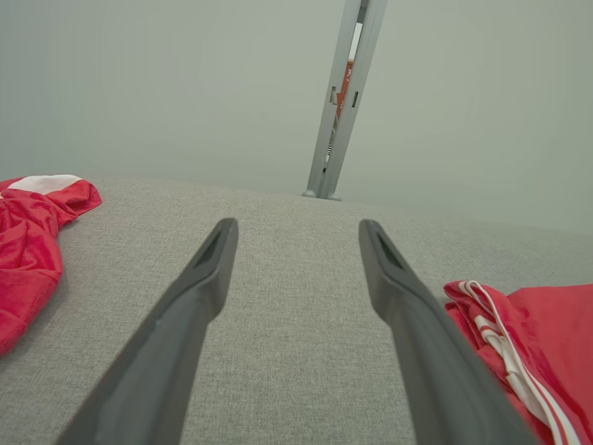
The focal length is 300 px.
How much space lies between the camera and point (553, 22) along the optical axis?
2.098 ft

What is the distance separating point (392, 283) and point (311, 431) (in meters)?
0.156

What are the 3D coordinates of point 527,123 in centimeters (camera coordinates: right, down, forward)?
(58.2, -25.1, 75.9)

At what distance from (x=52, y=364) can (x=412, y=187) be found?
811mm

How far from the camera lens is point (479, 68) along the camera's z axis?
0.676m

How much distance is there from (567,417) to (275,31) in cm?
68.9

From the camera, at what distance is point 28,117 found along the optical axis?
2.053ft

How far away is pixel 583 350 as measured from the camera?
9.50 inches

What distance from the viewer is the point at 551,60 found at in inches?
26.90

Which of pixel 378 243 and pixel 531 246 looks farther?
pixel 531 246

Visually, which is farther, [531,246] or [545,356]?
[531,246]

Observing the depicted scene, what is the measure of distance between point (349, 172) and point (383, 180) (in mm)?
98

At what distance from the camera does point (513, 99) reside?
0.722 m

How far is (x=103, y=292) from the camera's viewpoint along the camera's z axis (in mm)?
238

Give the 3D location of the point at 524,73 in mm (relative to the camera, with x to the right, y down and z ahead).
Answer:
(532, -348, 692)

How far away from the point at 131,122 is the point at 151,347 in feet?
2.404

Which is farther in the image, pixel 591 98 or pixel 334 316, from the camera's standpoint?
pixel 591 98

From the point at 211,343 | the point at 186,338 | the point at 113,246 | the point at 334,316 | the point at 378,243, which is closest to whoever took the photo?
the point at 186,338

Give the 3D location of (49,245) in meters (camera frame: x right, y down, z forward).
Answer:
(-0.204, 0.019, 0.238)

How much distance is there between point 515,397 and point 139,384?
25.4 cm

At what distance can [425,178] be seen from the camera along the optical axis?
0.811 m

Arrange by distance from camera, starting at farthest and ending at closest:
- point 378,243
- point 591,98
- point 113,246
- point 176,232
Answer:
point 591,98, point 176,232, point 113,246, point 378,243

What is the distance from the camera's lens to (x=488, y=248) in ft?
1.368
